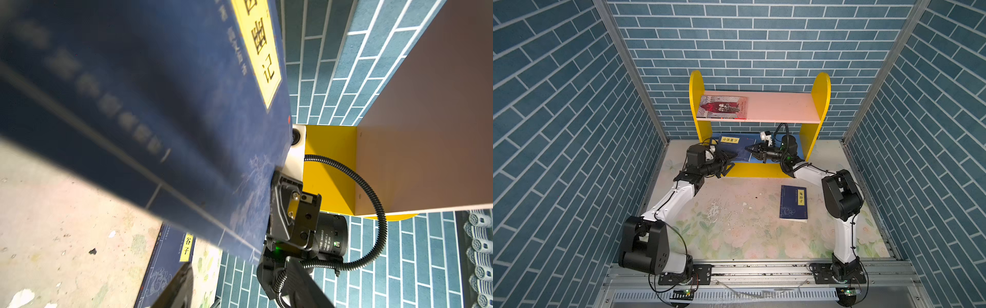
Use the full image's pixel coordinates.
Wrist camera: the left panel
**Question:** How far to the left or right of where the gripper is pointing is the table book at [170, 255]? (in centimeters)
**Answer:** Left 16.1 cm.

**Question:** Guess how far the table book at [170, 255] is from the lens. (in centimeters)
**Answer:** 40.3 cm.

